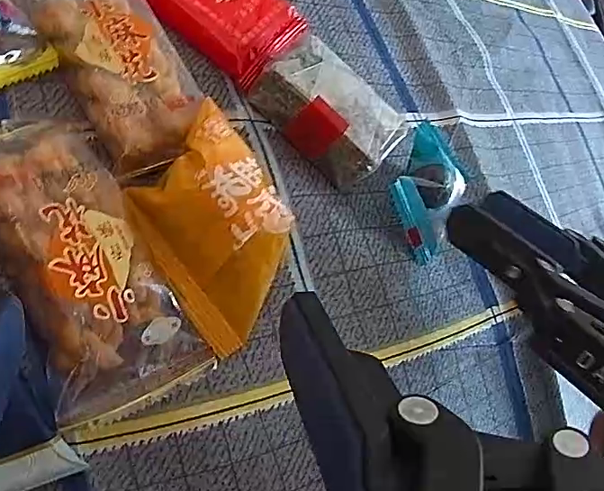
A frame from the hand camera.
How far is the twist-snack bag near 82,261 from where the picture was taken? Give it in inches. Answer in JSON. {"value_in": 6.0}
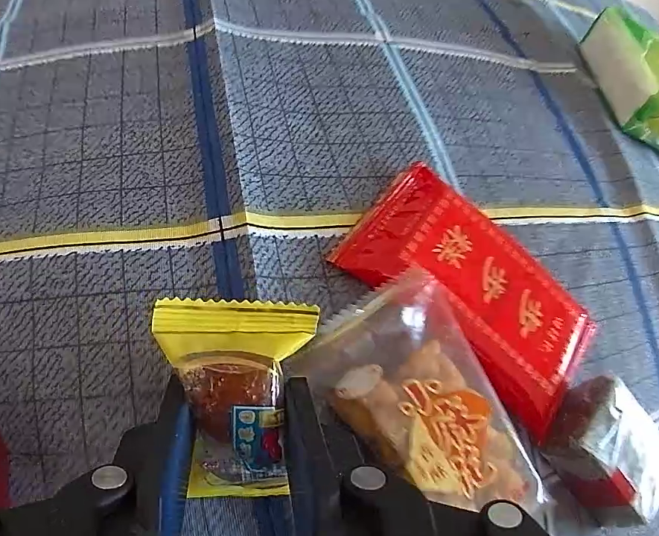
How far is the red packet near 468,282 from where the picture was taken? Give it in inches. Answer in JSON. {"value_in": 6.4}
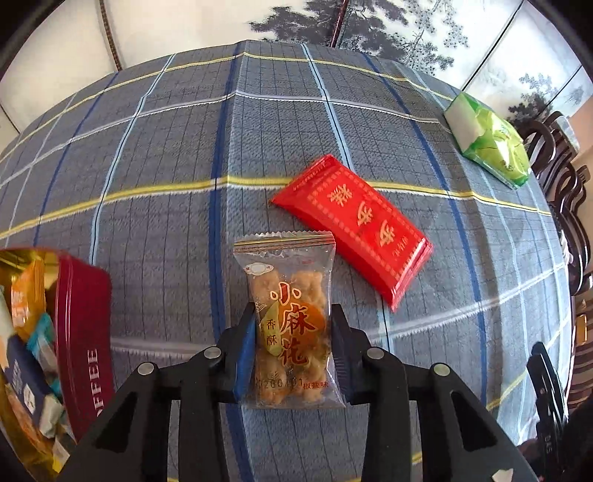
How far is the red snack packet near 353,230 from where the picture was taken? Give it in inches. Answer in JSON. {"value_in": 5.5}
